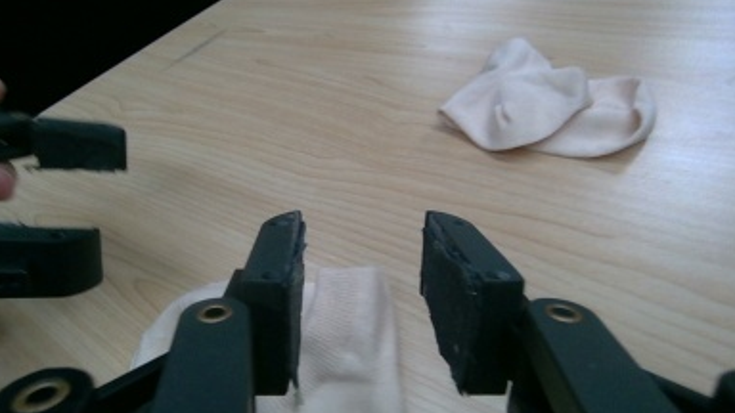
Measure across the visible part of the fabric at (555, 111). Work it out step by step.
Actual size ≈ 9.9 cm
Opposite edges: (470, 82), (640, 141)
Size in the image = √((640 − 470)² + (141 − 82)²) = 180 px
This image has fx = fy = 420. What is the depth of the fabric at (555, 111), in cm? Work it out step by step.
Depth = focal length × actual size / size in the image = 420 × 9.9 / 180 = 23.1 cm
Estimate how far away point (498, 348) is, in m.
0.076
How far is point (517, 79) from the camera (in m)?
0.253
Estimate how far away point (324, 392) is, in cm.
15.6
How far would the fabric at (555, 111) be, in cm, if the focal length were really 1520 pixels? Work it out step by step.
Depth = focal length × actual size / size in the image = 1520 × 9.9 / 180 = 83.6 cm
